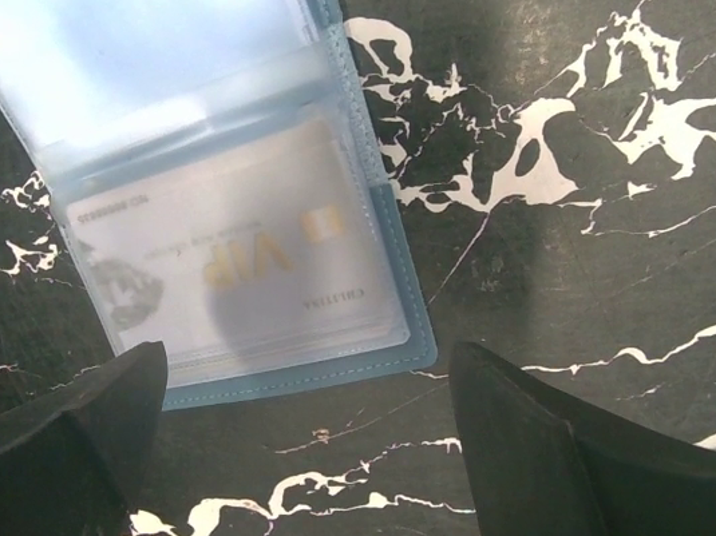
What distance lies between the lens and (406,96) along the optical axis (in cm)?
15.6

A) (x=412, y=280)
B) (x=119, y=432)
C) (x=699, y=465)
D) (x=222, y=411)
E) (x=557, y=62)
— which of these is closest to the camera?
(x=699, y=465)

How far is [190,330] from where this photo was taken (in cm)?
17.6

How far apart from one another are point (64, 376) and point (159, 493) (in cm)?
5.9

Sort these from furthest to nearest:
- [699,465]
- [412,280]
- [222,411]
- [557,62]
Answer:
[222,411], [412,280], [557,62], [699,465]

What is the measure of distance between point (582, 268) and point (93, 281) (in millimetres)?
145

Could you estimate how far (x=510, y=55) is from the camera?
14.9 cm

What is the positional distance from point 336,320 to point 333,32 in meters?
0.078

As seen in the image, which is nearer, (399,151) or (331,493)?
(399,151)

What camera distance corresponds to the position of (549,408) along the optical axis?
9.6 centimetres

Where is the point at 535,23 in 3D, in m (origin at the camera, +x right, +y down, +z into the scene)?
(0.043, -0.060, 0.146)

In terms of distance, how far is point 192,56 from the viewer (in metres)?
0.150

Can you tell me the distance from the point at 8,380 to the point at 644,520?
0.220 metres

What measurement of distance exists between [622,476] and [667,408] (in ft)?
0.409

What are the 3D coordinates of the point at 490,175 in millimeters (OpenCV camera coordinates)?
(35, -25, 160)

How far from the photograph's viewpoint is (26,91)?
0.154 metres

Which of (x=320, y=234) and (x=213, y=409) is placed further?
(x=213, y=409)

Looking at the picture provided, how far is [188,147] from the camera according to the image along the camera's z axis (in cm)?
15.8

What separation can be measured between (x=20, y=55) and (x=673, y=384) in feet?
0.673

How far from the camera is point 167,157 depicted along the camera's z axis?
159 mm

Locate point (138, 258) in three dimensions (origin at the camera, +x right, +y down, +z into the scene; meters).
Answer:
(-0.066, -0.003, 0.170)

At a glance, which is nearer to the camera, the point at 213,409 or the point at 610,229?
the point at 610,229

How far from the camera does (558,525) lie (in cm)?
8.5
